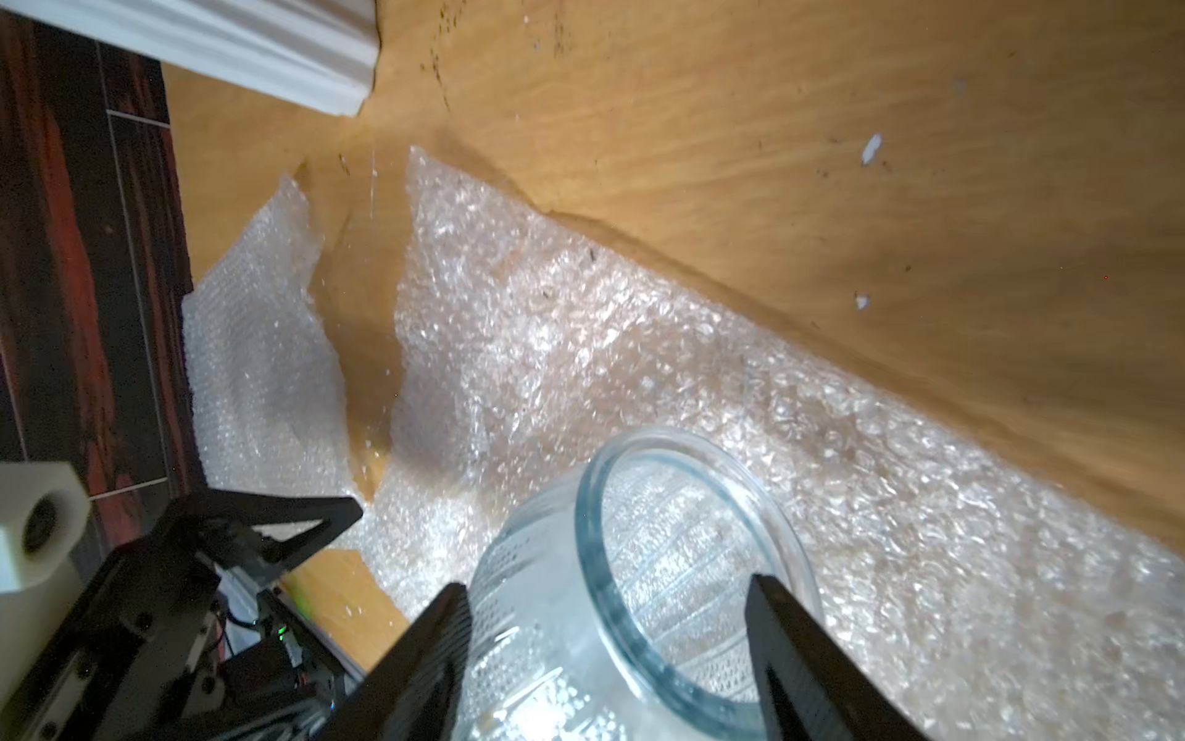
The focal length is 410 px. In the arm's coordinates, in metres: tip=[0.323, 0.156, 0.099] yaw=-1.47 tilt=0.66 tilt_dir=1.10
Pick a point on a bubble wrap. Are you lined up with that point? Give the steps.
Bubble wrap: pixel (1006, 608)
Where the gripper would land, going straight down: (717, 479)
Gap right in the image ≈ 0.087 m
Gap up in the image ≈ -0.021 m
Image right, in the arm's axes = (cos(yaw), sin(yaw)) = (cos(-1.47), sin(-1.47)) = (0.101, -0.995)
Image up, in the arm's axes = (-sin(yaw), cos(yaw)) = (0.995, 0.101)
Move = gap right × image right + gap up × image up = 0.087 × (0.101, -0.995) + (-0.021) × (0.995, 0.101) = (-0.012, -0.089) m
New position = tip + move = (0.323, 0.156) + (-0.012, -0.089) = (0.311, 0.067) m
Distance to move = √((-0.012)² + (-0.089)²) = 0.090 m
Lined up (within 0.02 m)? 0.090 ≥ 0.02, so no
